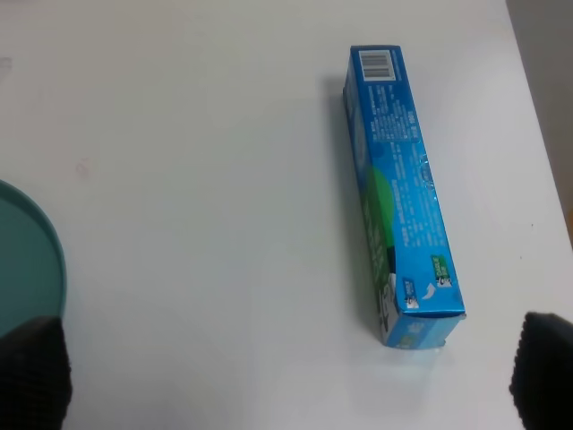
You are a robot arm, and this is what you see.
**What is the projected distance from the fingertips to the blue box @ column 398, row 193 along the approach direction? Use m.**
0.251 m

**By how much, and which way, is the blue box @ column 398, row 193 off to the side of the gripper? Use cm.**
right by 8.1 cm

